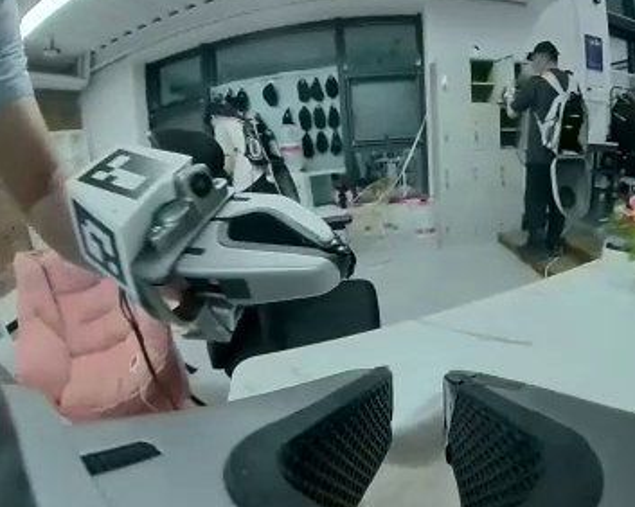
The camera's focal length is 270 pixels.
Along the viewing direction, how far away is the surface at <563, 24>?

160cm

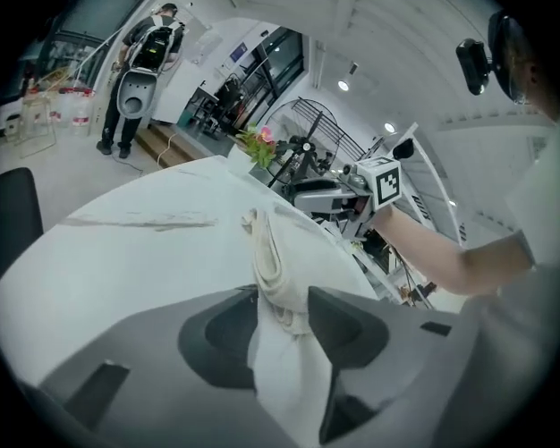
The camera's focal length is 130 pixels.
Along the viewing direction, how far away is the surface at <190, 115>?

185cm

